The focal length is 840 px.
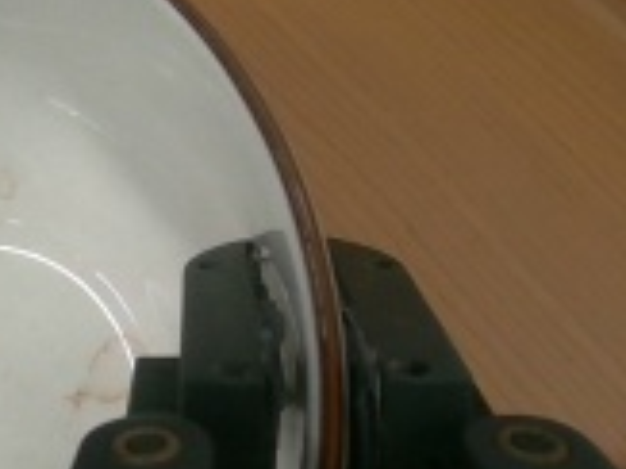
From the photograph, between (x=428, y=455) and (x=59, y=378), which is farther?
(x=59, y=378)

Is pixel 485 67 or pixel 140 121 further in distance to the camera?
pixel 485 67

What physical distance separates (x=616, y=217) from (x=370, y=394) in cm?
7.9

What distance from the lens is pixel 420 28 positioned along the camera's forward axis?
0.15 meters

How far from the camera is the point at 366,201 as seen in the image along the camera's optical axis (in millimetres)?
144

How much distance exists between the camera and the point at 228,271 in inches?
3.79

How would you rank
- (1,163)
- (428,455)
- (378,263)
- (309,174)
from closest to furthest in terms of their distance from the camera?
(428,455)
(378,263)
(1,163)
(309,174)

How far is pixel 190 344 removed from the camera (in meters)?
0.08

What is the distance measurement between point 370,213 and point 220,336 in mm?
65

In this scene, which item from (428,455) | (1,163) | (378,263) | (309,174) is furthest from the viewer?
(309,174)

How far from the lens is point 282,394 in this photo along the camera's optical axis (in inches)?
3.17

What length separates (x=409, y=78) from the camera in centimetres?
15.0

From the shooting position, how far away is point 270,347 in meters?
0.08

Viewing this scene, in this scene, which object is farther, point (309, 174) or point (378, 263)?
point (309, 174)

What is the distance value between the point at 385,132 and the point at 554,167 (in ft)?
0.09

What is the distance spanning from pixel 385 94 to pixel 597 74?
0.116ft

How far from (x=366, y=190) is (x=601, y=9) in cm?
5.1

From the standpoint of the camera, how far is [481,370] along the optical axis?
0.14 metres

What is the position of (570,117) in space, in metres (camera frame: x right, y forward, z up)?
(0.043, 0.146, 0.020)

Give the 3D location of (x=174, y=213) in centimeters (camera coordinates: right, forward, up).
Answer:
(-2.1, 12.1, 0.3)

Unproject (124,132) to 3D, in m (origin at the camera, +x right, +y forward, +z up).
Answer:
(-0.026, 0.112, 0.014)

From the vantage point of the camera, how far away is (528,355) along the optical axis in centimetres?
13.6

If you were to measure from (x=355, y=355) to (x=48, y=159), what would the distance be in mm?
65
